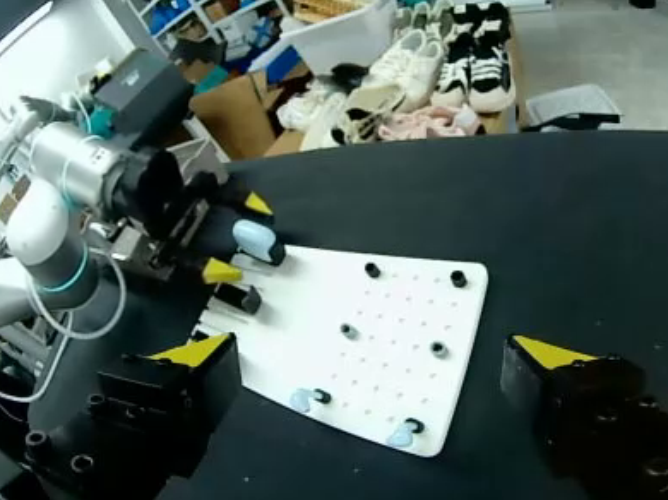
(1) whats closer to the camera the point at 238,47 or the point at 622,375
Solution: point at 622,375
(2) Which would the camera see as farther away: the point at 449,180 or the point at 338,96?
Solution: point at 338,96
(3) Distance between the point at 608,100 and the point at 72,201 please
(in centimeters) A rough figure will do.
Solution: 182
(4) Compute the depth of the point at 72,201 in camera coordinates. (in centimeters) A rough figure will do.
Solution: 38
